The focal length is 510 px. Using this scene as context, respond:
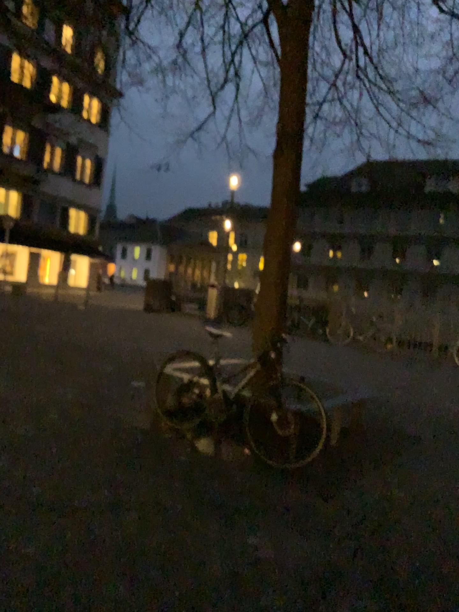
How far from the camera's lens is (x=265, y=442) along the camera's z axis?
14.5ft

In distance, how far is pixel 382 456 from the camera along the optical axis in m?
4.49

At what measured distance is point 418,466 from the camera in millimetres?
4359

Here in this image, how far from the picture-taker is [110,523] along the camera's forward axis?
8.75 ft

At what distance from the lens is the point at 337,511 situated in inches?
126

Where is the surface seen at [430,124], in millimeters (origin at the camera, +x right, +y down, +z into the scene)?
(1700, -1475, 4340)

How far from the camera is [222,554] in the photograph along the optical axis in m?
2.50

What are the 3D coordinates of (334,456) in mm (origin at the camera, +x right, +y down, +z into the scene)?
(893, 1324, 4332)

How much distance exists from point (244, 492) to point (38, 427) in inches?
66.6

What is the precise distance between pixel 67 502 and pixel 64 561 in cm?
61

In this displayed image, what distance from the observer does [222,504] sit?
3.08m

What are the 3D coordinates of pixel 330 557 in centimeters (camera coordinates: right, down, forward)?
(52, 132, 263)

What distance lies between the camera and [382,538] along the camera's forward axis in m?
2.93

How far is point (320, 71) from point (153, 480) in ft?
10.3

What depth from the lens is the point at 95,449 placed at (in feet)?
12.0
